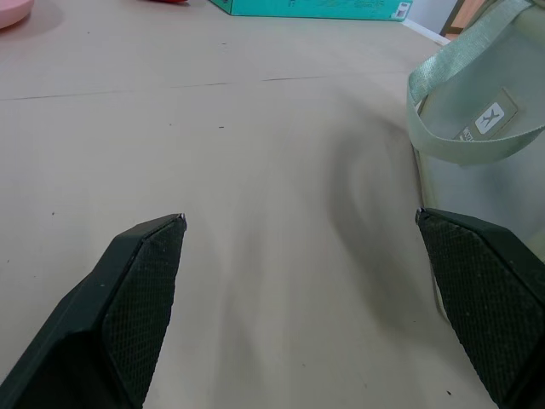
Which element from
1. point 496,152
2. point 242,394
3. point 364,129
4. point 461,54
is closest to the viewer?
point 242,394

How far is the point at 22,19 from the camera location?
33.5 cm

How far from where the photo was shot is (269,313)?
0.167 metres

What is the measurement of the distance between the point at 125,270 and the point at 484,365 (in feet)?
0.254

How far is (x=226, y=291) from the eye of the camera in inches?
6.71

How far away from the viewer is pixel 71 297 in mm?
62

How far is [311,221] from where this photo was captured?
0.222 m

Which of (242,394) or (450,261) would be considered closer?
(450,261)

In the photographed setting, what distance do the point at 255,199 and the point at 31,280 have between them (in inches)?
5.07

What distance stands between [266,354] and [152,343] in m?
0.090

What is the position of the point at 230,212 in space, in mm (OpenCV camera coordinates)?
(-27, 4, 211)

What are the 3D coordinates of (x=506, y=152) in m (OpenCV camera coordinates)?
(0.121, -0.028, 0.172)

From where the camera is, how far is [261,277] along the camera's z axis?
0.182m

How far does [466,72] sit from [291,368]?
0.796 ft

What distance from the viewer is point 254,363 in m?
0.148

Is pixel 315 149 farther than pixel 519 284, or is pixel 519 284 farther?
pixel 315 149

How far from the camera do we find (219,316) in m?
0.160

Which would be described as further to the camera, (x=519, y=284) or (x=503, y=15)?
(x=503, y=15)

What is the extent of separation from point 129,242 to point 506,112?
23.3cm

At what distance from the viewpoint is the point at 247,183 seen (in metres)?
0.235

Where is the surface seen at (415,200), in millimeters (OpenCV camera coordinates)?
(113, -4, 267)

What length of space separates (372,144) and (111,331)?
293mm

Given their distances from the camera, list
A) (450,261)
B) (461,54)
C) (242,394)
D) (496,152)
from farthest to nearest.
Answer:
1. (461,54)
2. (496,152)
3. (242,394)
4. (450,261)
